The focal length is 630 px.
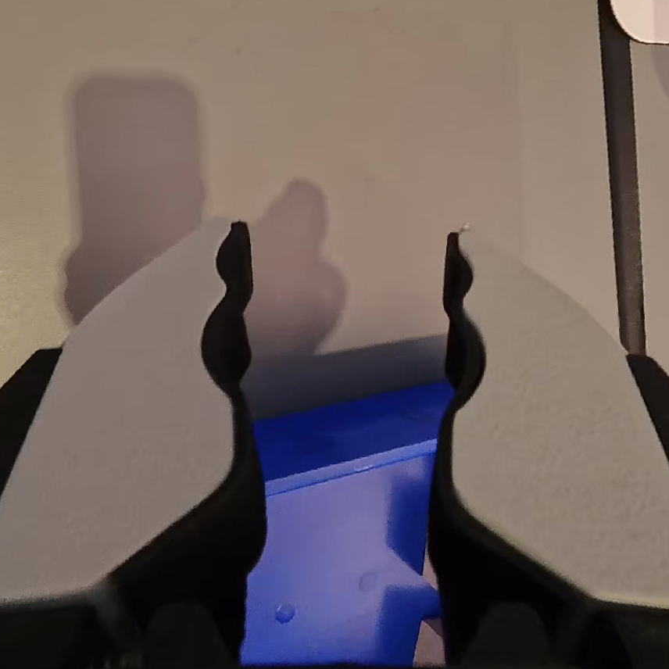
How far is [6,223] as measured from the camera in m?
0.241

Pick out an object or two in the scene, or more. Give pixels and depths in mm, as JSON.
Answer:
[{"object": "blue bin", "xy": [338, 524], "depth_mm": 315}]

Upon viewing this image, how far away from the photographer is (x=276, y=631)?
309mm

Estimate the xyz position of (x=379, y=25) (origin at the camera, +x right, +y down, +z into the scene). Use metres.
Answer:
(0.022, -0.149, 0.288)

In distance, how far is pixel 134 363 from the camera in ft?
0.295

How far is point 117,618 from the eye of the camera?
0.214 feet

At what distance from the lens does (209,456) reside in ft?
0.252

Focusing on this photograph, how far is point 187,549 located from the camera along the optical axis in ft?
0.224

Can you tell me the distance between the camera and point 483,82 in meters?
0.316

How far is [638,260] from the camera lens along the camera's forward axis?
1.236ft
